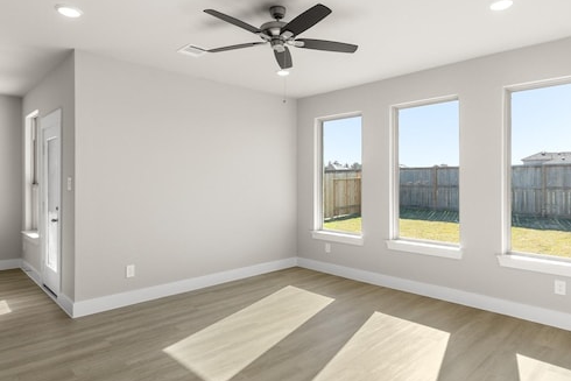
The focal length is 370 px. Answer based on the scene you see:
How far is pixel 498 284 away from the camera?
3.70 meters

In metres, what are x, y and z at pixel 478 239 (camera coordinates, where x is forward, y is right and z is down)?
(3.86, 2.04, 0.52)

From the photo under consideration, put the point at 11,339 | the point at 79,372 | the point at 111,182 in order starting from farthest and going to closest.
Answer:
1. the point at 111,182
2. the point at 11,339
3. the point at 79,372

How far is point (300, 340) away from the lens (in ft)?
10.3

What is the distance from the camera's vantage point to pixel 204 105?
187 inches

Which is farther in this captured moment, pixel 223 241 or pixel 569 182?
pixel 223 241

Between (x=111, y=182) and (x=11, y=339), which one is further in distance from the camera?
(x=111, y=182)

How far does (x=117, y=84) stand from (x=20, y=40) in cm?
86

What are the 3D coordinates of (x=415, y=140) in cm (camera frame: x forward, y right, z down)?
(459, 162, -63)

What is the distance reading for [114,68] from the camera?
3.96 m

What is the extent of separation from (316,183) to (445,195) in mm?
1967

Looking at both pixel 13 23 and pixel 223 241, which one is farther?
pixel 223 241

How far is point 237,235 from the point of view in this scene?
16.8 ft

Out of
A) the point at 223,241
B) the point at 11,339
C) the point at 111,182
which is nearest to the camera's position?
the point at 11,339

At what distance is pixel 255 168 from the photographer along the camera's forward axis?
5.34 metres

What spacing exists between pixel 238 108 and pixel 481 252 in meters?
3.46

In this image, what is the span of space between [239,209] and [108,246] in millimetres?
1727

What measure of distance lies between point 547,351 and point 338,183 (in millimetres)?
3244

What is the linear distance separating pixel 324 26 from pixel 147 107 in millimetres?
2237

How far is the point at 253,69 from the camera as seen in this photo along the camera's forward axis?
431cm

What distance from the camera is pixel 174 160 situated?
4.48 metres

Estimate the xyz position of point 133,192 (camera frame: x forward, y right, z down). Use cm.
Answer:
(414, -166, 2)

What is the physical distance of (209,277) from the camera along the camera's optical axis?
188 inches
